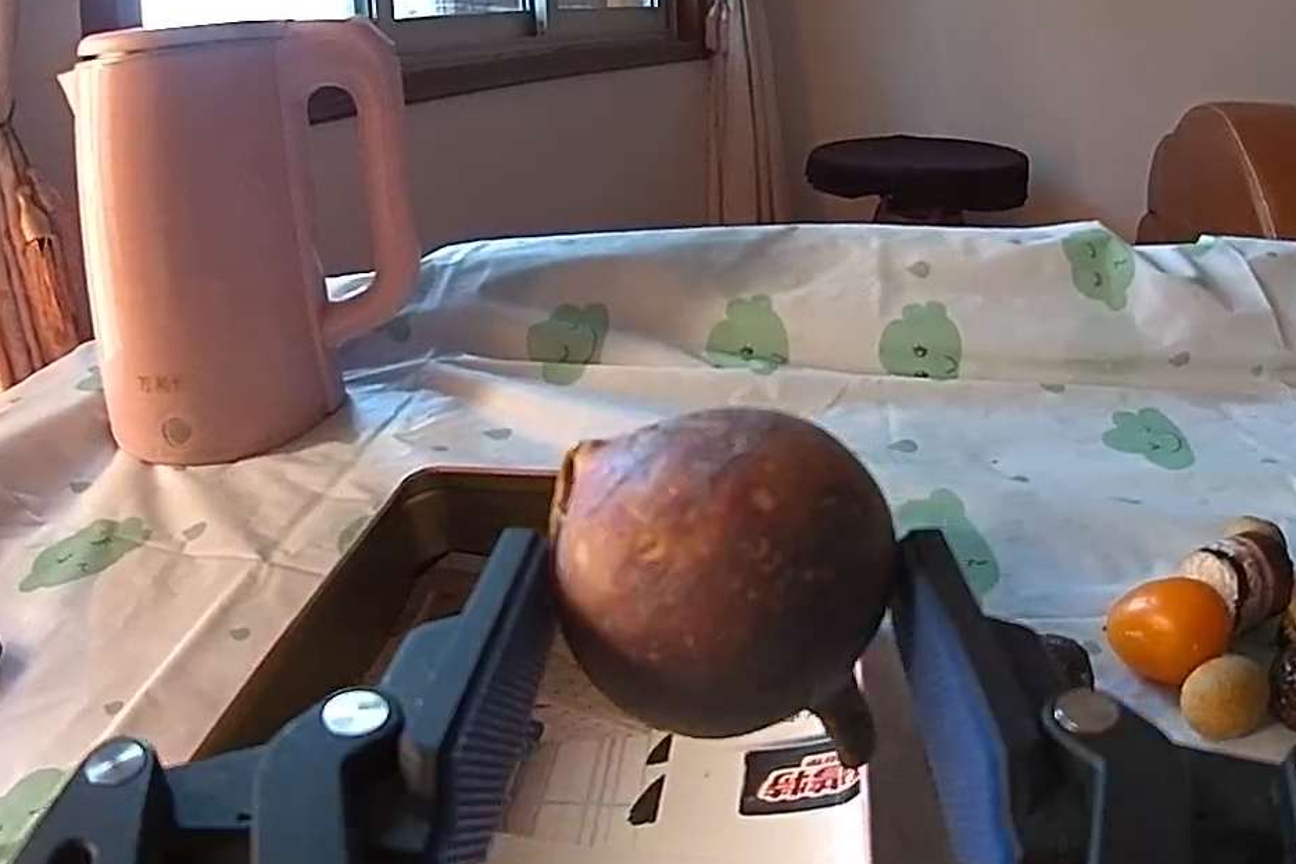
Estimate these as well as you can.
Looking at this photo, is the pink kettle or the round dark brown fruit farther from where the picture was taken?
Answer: The pink kettle
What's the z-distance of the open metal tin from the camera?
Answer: 279 mm
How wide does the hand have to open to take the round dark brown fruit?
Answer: 45 mm
